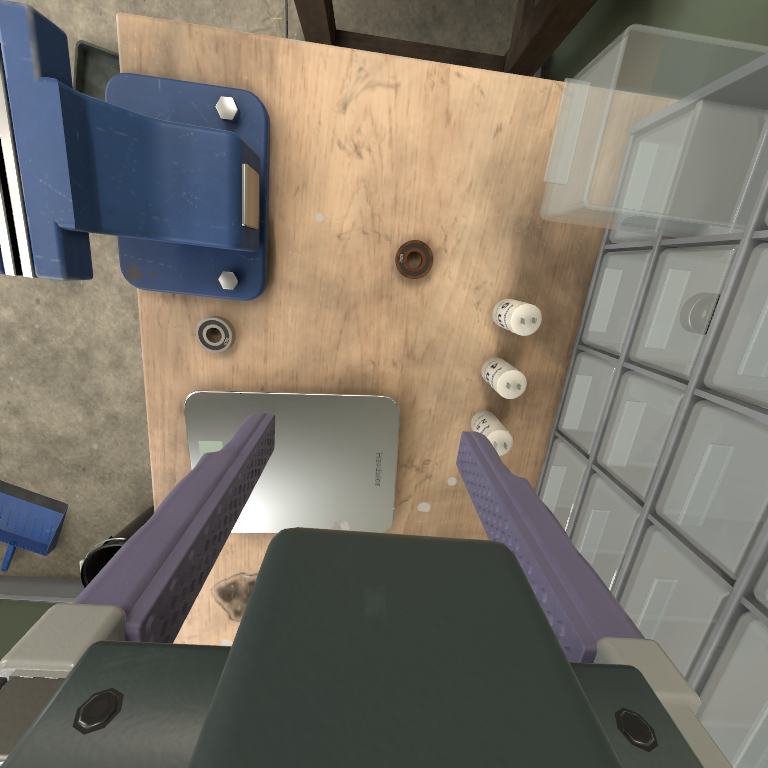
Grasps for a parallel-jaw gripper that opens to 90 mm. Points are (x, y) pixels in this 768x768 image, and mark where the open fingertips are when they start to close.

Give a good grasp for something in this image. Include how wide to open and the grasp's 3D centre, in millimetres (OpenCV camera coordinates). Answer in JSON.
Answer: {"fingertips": [[203, 306], [232, 358]], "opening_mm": 56, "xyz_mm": [-164, -50, 374]}

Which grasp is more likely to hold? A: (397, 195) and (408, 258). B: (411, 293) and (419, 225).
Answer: B

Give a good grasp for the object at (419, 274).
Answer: [[409, 228], [416, 289]]

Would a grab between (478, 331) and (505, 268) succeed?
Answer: No

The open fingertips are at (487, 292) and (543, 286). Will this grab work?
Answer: No

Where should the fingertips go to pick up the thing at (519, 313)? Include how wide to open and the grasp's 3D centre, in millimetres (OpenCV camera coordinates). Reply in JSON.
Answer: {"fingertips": [[505, 341], [527, 290]], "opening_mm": 50, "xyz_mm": [123, -63, 352]}

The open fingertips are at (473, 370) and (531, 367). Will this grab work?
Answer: Yes

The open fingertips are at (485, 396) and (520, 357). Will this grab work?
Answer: Yes

